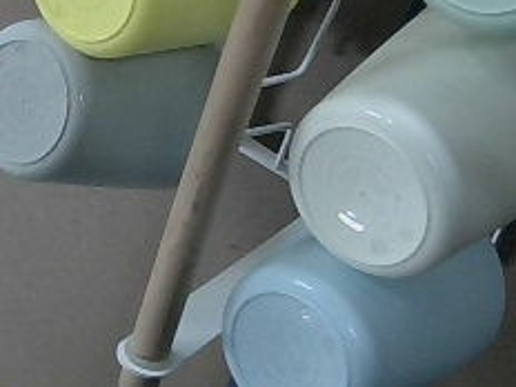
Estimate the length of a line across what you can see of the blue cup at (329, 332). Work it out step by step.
Physical span ~ 9.5 cm
Edge pixels: (222, 325), (488, 344)
Apparent span = sqrt((488 - 222)**2 + (344 - 325)**2) = 267 px
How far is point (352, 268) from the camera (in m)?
0.318
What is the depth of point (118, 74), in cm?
36.0
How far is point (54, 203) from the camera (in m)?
0.595
